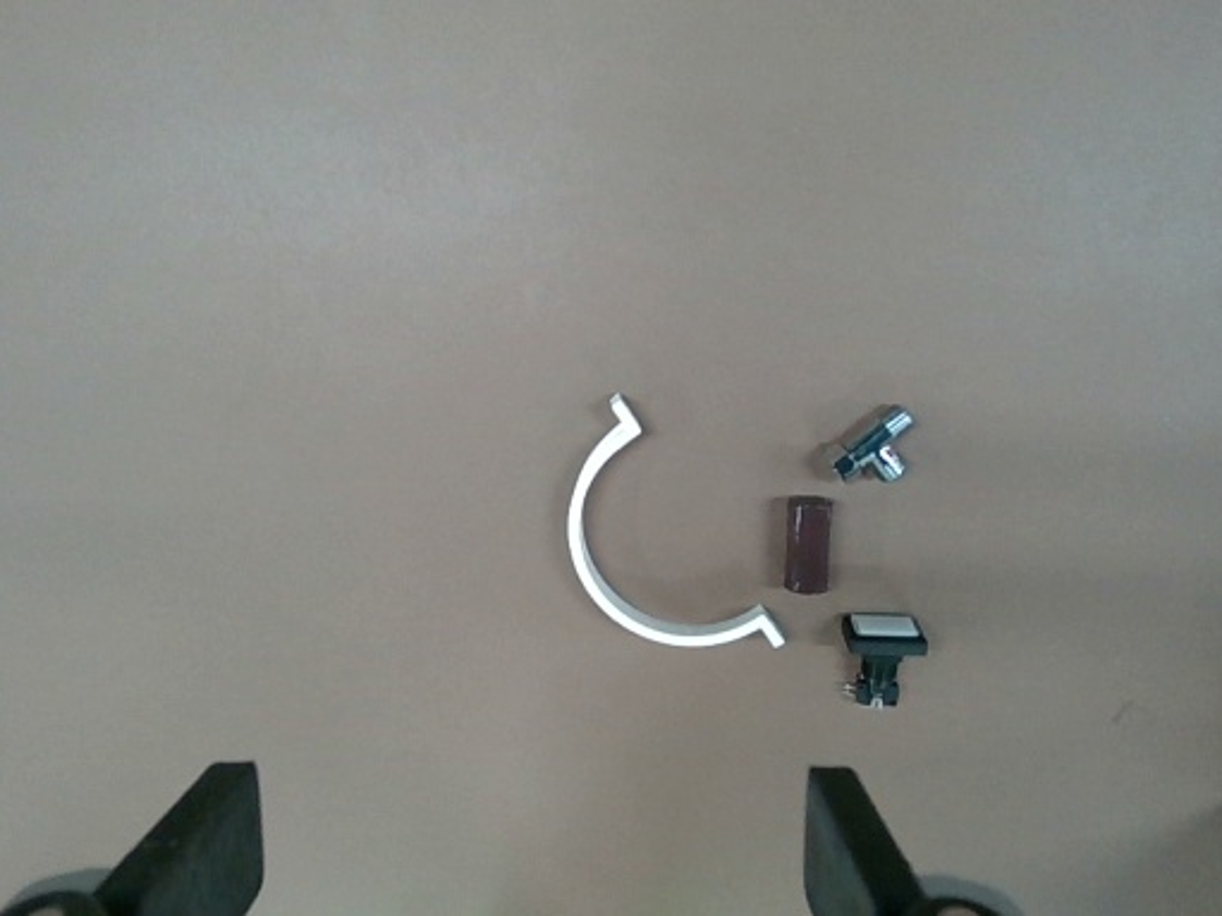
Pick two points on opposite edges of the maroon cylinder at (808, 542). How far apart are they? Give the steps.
Real span ≈ 6.3 cm
Edge pixels: (806, 592), (810, 496)
Apparent span = √((810 - 806)² + (592 - 496)²) = 96 px
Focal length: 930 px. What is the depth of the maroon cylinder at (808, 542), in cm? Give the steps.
Distance from the camera = focal length · real span / apparent span = 930 · 6.3 / 96 = 61.0 cm
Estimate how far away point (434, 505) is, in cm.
64.2
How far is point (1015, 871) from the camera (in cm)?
66.3
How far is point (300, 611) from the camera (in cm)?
66.4
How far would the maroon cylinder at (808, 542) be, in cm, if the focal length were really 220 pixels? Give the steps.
Distance from the camera = focal length · real span / apparent span = 220 · 6.3 / 96 = 14.4 cm
